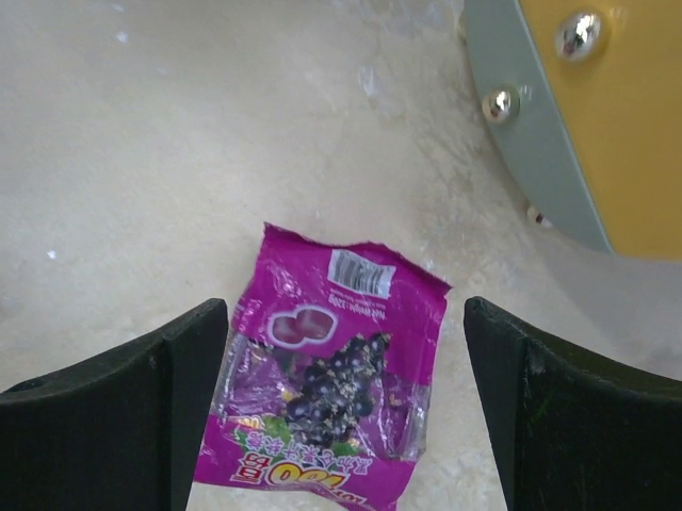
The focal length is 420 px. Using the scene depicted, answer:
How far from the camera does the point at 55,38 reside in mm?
298

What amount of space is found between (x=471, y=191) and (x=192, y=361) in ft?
0.86

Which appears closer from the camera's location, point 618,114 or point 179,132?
point 618,114

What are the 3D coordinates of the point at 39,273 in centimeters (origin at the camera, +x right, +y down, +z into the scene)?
(-21.7, 0.8, 29.2)

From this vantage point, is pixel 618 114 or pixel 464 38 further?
pixel 464 38

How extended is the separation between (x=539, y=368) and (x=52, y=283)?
0.32m

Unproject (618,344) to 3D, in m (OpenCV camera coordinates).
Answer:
(0.216, 0.066, 0.330)

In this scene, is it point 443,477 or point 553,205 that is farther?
point 443,477

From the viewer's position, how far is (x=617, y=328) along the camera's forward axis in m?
0.33

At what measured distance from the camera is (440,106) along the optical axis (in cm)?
32.3

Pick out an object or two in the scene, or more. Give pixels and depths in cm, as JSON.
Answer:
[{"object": "purple packet", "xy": [325, 393], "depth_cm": 25.0}]

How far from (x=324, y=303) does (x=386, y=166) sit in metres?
0.13

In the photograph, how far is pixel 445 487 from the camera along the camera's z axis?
31.3cm

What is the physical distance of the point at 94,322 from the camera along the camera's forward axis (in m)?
0.29

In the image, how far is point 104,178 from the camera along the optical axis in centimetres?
29.8

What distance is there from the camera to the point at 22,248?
29.1 centimetres

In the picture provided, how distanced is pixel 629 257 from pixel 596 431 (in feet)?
0.62

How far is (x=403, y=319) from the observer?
256 mm
